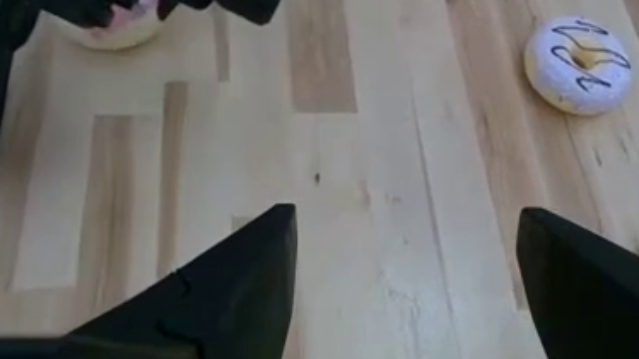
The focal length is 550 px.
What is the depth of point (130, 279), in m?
0.32
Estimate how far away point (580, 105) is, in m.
0.42
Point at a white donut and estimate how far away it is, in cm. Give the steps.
Location: (574, 55)
Endpoints: (540, 28), (616, 104)
Apparent size = √((616 - 540)² + (104 - 28)²) = 107 px
Real size ≈ 8.2 cm
Depth = focal length · real size / apparent size = 550 · 8.2 / 107 = 42.1 cm
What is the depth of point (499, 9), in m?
0.47
